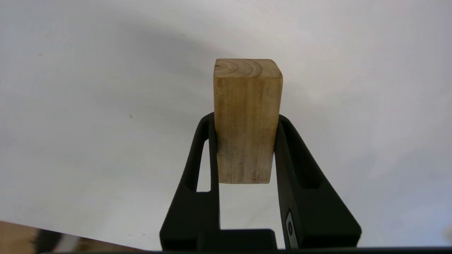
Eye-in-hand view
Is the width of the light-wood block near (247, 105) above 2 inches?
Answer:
no
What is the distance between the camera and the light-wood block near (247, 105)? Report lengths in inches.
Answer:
Along the camera's viewing axis, the light-wood block near (247, 105) is 3.9 inches out.
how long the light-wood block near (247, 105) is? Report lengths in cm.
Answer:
Along its longest axis, the light-wood block near (247, 105) measures 6.3 centimeters.
